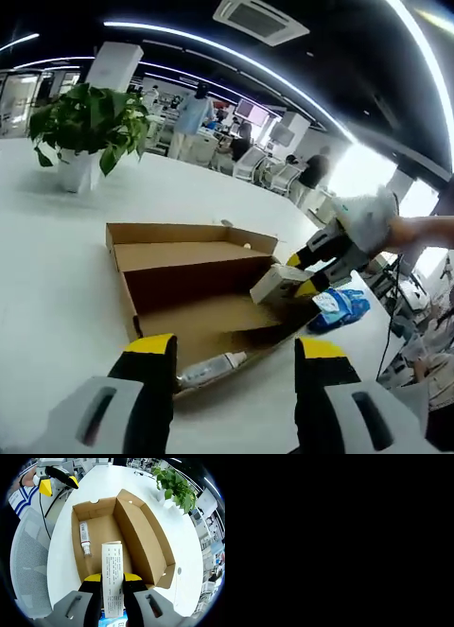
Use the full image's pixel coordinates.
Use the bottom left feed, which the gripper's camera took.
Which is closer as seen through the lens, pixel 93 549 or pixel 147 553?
pixel 147 553

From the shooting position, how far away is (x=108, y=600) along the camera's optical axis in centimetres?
7.5

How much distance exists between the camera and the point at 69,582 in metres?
0.188

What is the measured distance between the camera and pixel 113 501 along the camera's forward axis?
23.1 cm

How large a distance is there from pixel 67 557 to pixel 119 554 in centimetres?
20.8

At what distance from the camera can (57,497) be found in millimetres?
1323

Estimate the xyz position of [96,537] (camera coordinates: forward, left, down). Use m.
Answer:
(0.252, 0.058, -0.014)

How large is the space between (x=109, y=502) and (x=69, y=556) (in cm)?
23.3

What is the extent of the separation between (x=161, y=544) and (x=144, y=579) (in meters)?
0.158

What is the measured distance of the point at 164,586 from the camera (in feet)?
0.381

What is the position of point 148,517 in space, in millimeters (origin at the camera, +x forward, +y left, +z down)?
(279, -154, -104)

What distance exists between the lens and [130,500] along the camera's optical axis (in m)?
0.257

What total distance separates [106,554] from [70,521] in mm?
267

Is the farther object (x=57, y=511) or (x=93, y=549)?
(x=57, y=511)

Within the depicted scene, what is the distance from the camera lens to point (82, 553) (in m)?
0.204

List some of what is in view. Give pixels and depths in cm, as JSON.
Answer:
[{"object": "open shoe box", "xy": [154, 549], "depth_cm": 20.3}]

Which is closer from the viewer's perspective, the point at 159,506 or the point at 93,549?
the point at 93,549

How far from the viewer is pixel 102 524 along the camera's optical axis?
0.273m
